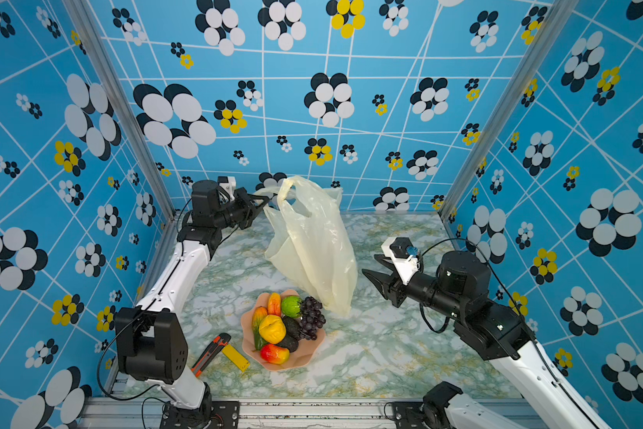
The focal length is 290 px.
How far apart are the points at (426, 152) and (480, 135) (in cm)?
17.2
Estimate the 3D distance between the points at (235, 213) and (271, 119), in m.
0.431
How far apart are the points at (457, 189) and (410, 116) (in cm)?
39.0
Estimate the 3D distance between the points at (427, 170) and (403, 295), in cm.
71.4
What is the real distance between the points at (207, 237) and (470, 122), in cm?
93.8
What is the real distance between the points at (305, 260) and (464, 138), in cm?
74.2
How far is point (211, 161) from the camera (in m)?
1.090
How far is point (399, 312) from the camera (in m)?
0.941
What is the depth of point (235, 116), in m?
0.948
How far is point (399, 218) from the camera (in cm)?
120.7
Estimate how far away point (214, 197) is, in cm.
64.1
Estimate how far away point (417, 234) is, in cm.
115.1
